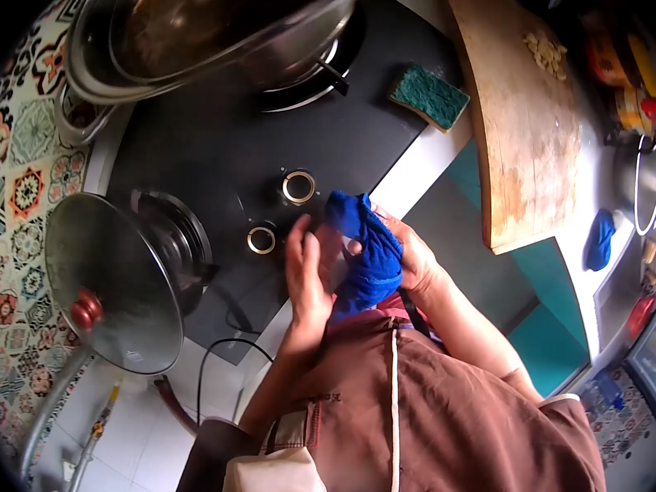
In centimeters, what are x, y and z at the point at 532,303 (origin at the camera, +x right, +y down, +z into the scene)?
(129.2, 34.7, 118.3)

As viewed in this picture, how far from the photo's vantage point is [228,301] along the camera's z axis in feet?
1.946

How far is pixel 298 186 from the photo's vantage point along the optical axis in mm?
320

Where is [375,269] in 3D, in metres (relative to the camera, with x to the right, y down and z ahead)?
(0.053, 0.027, 0.282)

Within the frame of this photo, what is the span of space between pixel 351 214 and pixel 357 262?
2.25 inches

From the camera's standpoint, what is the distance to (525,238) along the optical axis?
1.128 feet

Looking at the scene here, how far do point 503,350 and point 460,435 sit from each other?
0.178 meters

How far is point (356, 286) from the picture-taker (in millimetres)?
295

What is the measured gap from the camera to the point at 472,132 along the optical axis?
313 millimetres

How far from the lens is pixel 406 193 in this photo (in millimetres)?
366

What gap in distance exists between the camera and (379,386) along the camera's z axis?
0.640ft

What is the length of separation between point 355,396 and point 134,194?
392 millimetres

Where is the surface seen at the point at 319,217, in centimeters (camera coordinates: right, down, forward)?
(-1.2, -4.2, 36.2)

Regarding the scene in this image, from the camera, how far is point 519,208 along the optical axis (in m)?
0.325

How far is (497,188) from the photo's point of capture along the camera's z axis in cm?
31.2
